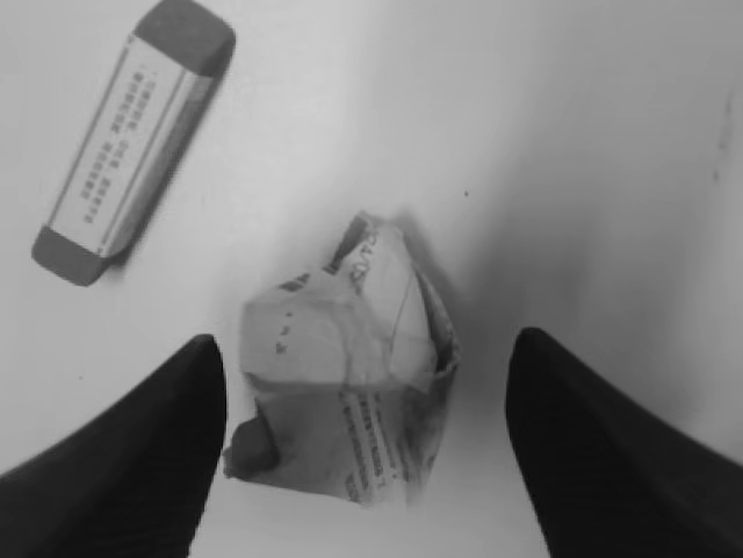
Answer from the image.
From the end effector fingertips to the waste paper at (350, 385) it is 0.017 m.
